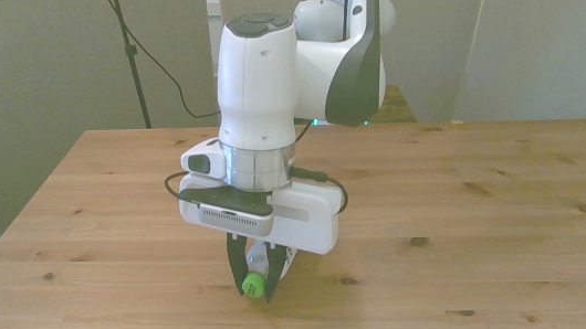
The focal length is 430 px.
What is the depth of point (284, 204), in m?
0.486
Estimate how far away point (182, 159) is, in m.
0.501
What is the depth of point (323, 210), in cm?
47.0
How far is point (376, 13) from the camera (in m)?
0.534
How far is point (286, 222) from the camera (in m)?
0.493
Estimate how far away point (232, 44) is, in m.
0.420
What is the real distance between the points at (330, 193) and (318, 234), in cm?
4.8
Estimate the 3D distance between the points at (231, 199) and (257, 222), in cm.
4.1
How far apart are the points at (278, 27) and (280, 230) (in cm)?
22.7
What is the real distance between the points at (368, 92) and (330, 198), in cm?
12.6
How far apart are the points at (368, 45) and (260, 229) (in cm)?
25.0
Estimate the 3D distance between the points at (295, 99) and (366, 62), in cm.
9.5
